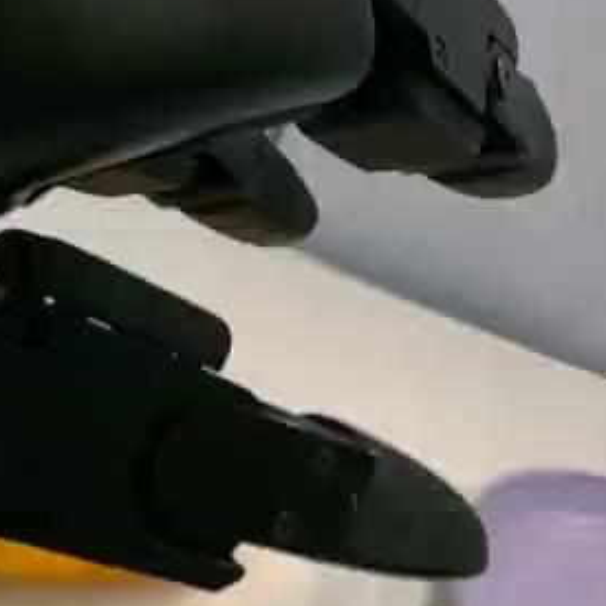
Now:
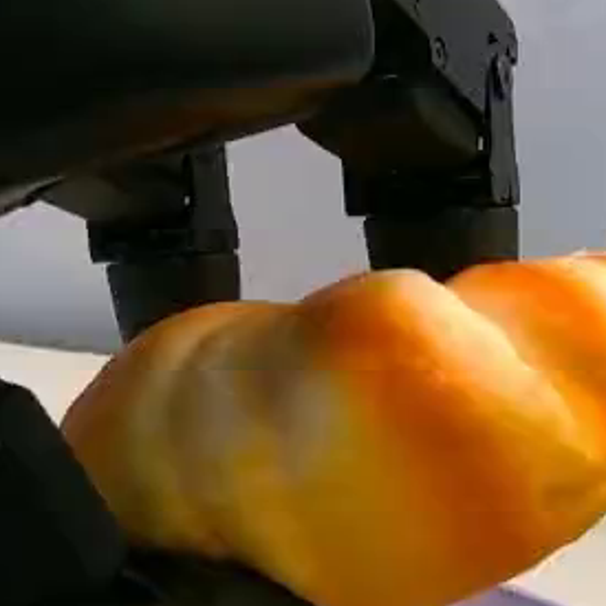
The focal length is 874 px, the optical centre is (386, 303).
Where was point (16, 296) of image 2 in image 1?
[358, 233]
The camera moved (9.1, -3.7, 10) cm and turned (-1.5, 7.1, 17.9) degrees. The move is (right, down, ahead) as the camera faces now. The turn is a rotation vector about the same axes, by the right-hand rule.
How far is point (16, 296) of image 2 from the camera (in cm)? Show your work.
In image 1: (358, 233)
Lens distortion: small
Corrected for the turn = (358, 233) rotated by (1.5, -7.1, -17.9) degrees = (226, 238)
Shift in x = 226 - 16 = 210 px
Pixels from centre = 226 - 386 = -160 px
Depth = (focal length * move right - pixels from centre * move ahead) / shift = (874 * 9.1 - (-160) * 10) / 210 = (7953.4 - (-1600)) / 210 = 9553.4 / 210 = 45.5 cm
